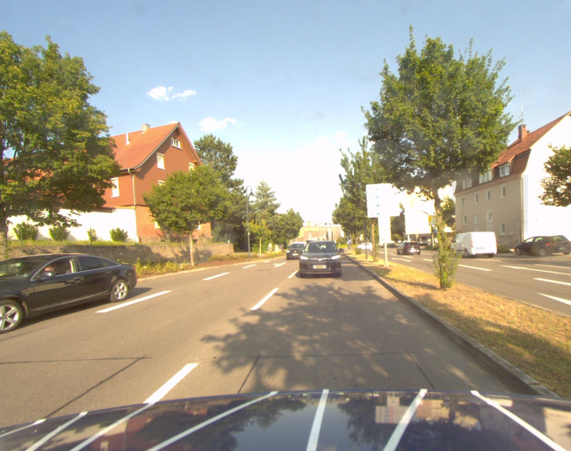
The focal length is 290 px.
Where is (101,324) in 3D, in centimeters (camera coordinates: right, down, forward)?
(-406, 225, 706)

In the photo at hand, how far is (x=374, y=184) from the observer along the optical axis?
17.2m

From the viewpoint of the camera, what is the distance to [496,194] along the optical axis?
2809 centimetres

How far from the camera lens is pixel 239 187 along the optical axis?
129ft

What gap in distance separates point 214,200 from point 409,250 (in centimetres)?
1915

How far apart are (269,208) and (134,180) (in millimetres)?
20438

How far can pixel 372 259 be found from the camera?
21406mm

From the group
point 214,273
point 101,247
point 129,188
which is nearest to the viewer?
point 214,273

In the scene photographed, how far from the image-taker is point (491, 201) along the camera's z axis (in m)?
28.9

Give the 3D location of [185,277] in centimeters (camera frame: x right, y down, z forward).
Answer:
(-501, 274, 1570)

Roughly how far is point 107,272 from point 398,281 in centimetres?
903

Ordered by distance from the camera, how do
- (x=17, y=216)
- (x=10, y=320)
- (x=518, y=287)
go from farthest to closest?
(x=17, y=216) > (x=518, y=287) > (x=10, y=320)

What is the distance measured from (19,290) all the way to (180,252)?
72.7ft

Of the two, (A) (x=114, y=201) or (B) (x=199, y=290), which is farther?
(A) (x=114, y=201)

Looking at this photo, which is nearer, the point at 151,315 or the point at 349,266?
the point at 151,315

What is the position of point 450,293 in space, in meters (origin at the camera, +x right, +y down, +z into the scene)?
(4.41, 1.79, 7.04)

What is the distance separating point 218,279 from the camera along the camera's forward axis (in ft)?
47.8

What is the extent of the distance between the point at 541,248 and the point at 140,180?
33019 millimetres

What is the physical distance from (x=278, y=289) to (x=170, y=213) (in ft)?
39.5

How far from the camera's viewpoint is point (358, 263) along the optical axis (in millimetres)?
18431

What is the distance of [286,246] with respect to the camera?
178 feet

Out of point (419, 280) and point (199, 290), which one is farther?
point (199, 290)

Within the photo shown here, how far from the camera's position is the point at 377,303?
7212 millimetres
